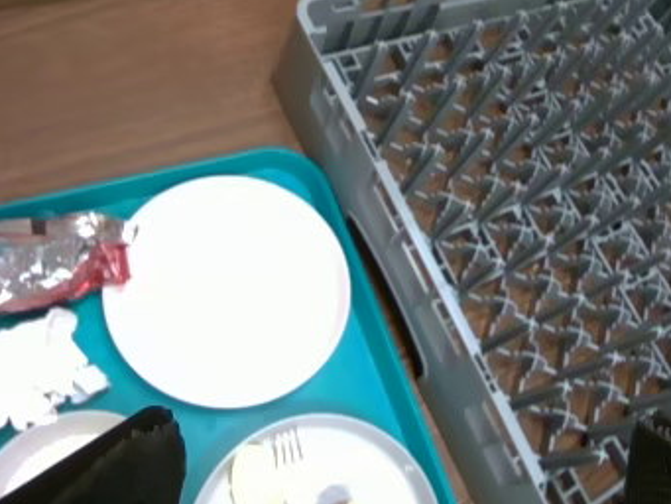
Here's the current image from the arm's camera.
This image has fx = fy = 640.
Operator question: is the white plate at 229,310 to the gripper's left in this view? Answer in JSON. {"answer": true}
Shift the hand to face the yellow spoon at 258,489: how much over and up or down? In centimeters, please. Answer in JSON. Positive means right and down. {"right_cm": -10.5, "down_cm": 30.2}
How much should the end effector move right or left, up or down, and forward or back to get to the white fork at 290,457? In centimeters, please. Answer in JSON. Use signs: + is right and down and forward. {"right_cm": -8.6, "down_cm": 29.6, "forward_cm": 27.3}
The white plate at 229,310: still ahead of the fingertips after they advance 17 cm in the direction they face? Answer in JSON. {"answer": true}
